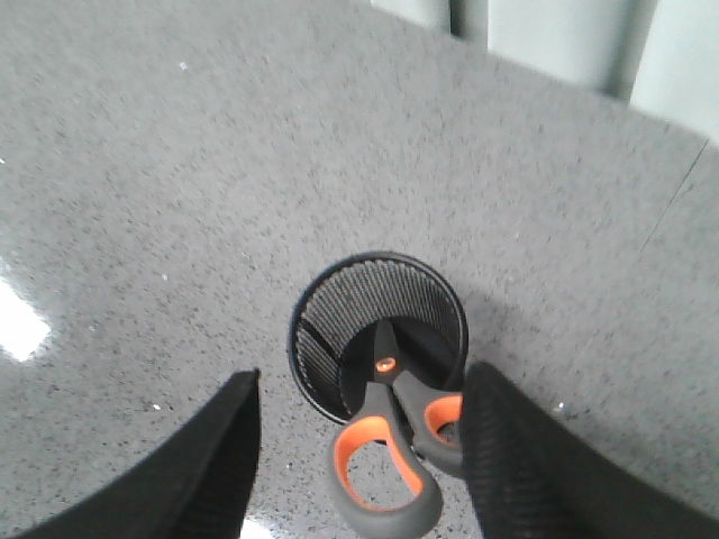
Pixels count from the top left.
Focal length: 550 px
How far does the scissors sit from the gripper fingertips?
A: 68 mm B: 123 mm
-> B
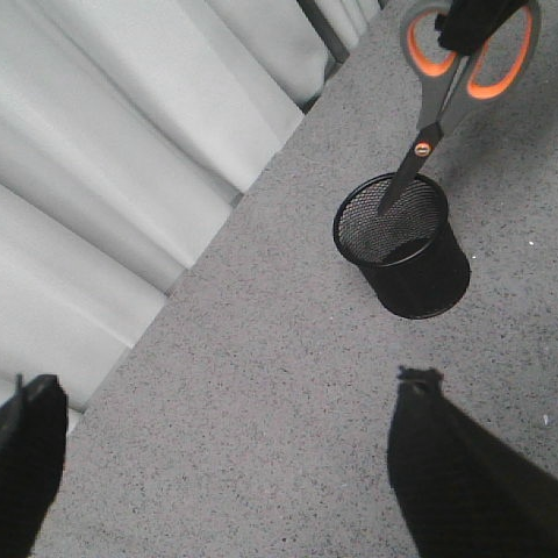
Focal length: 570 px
How far does the scissors sit from the gripper fingertips?
A: 615 mm B: 328 mm
-> B
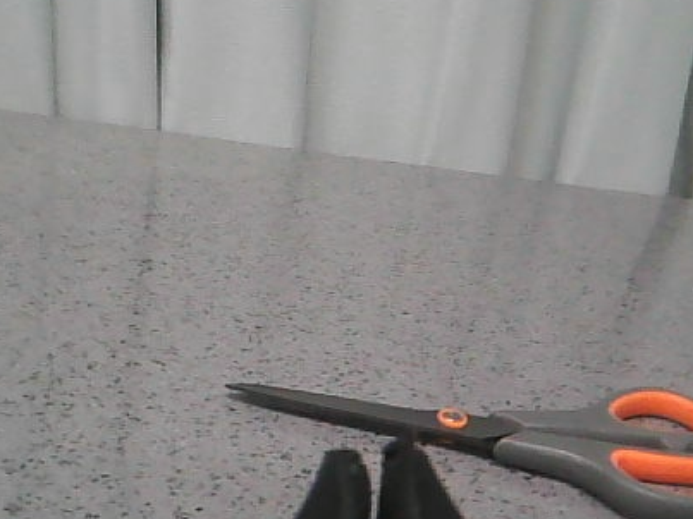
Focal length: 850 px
How far does the scissors sit from the gripper fingertips?
A: 296 mm B: 197 mm C: 131 mm D: 87 mm
-> B
